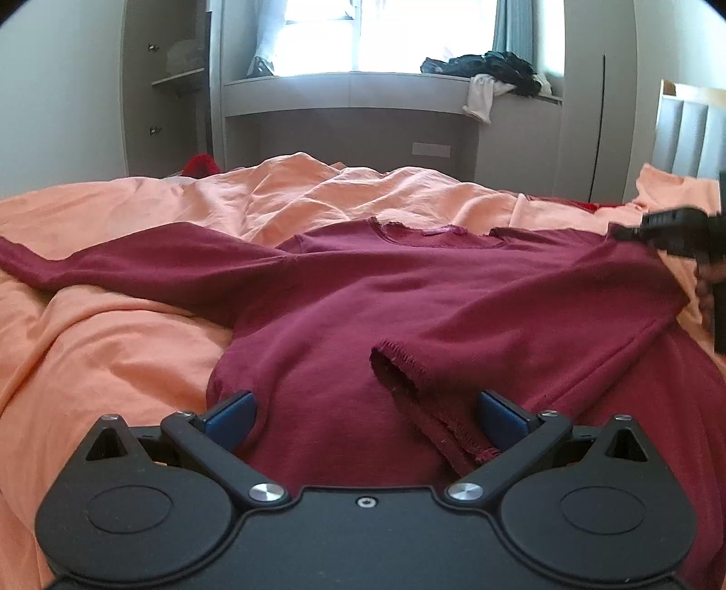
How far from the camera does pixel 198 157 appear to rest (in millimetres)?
1056

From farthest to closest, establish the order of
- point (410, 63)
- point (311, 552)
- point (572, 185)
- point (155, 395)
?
point (410, 63) → point (572, 185) → point (155, 395) → point (311, 552)

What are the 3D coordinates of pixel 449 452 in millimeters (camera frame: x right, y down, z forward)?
(32, 55, 125)

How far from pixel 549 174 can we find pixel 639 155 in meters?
0.637

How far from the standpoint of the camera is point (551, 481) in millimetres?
62

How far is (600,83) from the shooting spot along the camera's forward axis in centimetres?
122.0

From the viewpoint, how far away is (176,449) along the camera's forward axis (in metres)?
0.081

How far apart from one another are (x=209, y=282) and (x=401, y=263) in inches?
6.73

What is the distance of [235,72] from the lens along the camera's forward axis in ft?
4.701

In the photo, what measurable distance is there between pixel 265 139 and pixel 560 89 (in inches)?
73.76

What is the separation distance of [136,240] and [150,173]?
181.3 cm

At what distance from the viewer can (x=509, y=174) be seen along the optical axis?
1.598m

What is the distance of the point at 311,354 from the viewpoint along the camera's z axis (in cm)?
19.4

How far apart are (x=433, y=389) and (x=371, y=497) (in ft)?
0.263

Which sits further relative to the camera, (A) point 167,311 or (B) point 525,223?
(B) point 525,223

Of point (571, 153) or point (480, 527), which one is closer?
point (480, 527)

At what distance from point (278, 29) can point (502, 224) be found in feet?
6.691

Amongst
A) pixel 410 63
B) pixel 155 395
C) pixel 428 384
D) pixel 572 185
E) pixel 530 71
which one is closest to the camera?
pixel 428 384

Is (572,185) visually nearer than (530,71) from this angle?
No

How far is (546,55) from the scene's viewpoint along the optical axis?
135.9 cm

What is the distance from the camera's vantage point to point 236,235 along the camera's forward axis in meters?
0.462

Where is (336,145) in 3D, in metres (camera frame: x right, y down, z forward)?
(-0.217, -1.117, 2.044)

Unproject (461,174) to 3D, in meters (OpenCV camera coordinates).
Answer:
(0.559, -0.845, 1.876)
